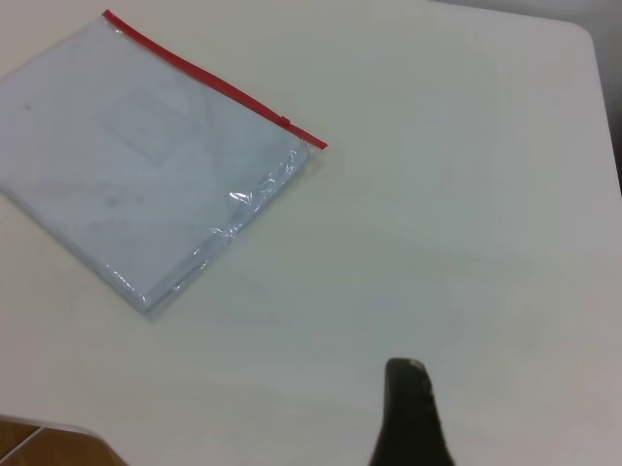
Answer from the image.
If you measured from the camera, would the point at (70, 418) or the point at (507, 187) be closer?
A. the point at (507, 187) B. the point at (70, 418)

B. the point at (70, 418)

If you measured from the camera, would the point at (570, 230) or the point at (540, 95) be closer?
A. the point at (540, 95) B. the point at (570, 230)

B. the point at (570, 230)

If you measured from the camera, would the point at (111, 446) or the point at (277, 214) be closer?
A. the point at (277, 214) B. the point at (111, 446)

B. the point at (111, 446)

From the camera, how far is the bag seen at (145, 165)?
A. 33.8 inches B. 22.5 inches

B. 22.5 inches

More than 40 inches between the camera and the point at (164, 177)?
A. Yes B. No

B. No

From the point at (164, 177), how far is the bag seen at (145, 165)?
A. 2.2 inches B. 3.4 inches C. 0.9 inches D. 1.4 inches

C. 0.9 inches

